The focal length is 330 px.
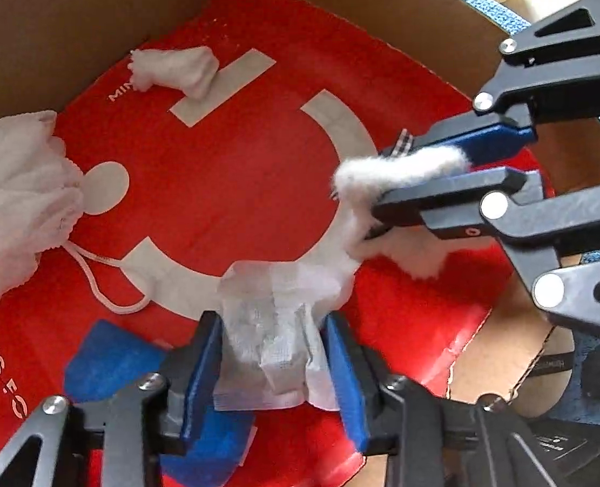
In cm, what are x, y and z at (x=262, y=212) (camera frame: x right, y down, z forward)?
(-1.6, -1.4, 14.3)

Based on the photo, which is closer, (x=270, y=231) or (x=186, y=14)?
(x=270, y=231)

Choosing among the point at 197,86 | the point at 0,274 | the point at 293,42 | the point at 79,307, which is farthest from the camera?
the point at 293,42

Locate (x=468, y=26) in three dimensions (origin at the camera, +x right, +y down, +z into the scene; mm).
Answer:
(74, -91, 106)

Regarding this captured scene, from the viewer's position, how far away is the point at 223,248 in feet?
0.451

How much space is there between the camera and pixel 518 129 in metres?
0.086

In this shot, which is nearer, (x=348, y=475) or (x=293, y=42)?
(x=348, y=475)

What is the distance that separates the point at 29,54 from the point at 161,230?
11.9 centimetres

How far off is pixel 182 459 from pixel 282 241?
97mm

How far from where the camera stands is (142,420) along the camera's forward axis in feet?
0.201

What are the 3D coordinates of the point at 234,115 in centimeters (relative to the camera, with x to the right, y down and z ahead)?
(-3.3, -6.6, 15.8)

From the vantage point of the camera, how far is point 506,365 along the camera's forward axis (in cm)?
11.3

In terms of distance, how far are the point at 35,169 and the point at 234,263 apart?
0.091m

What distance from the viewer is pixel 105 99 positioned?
0.515 feet

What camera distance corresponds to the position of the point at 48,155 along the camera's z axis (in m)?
0.105

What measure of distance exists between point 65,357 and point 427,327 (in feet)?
0.535

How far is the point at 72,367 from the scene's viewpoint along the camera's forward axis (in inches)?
4.39

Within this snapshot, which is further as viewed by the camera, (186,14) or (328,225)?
(186,14)

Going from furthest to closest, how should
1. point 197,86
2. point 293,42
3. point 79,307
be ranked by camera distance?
point 293,42
point 197,86
point 79,307

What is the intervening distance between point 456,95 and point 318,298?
4.72 inches

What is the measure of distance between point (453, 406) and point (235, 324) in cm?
7.7

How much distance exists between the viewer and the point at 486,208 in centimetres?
8.8

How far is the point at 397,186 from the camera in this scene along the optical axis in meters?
0.109
